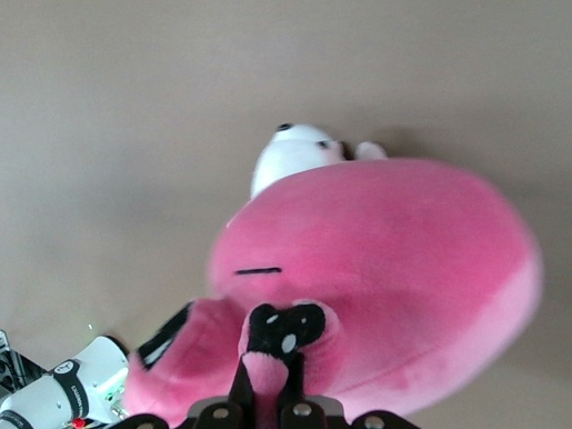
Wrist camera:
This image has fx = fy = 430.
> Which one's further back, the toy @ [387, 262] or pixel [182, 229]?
Pixel [182, 229].
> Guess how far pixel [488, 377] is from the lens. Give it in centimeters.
~53.1 cm.
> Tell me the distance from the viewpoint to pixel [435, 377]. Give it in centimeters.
~16.8 cm.
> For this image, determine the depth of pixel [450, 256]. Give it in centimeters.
~17.9 cm.
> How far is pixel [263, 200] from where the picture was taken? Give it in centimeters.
~22.0 cm.
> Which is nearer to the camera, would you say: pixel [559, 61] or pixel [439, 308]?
Pixel [439, 308].
